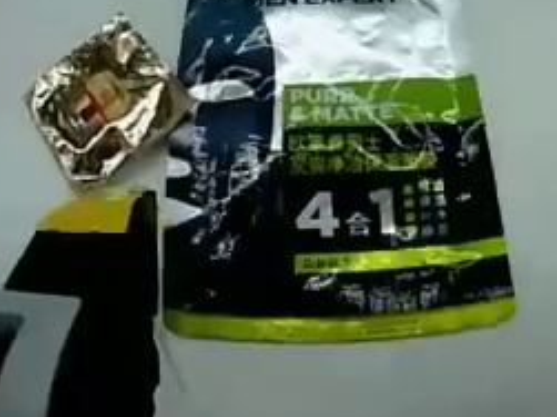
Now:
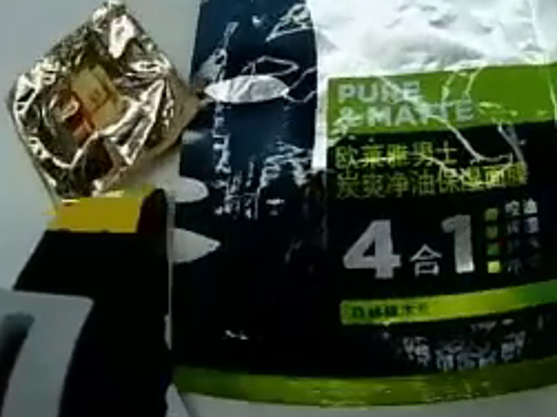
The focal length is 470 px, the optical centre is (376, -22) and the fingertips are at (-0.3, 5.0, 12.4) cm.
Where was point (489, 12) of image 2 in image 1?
[409, 36]
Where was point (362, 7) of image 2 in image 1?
[311, 30]
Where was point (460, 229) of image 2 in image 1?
[384, 200]
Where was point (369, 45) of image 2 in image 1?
[315, 59]
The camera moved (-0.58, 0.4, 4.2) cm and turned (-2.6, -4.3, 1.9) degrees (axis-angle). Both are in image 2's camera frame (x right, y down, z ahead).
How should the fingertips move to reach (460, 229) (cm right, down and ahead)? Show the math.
In image 1: (384, 200)
Lens distortion: too large to triangulate
Depth ≈ 10.8 cm
Right of the camera ≈ 2.2 cm
Down from the camera ≈ 6.5 cm
From the fingertips = (right, down, depth) − fingertips = (2.2, 6.5, 10.8) − (-0.3, 5.0, 12.4) = (2.5, 1.5, -1.6) cm
Between the fingers? maybe
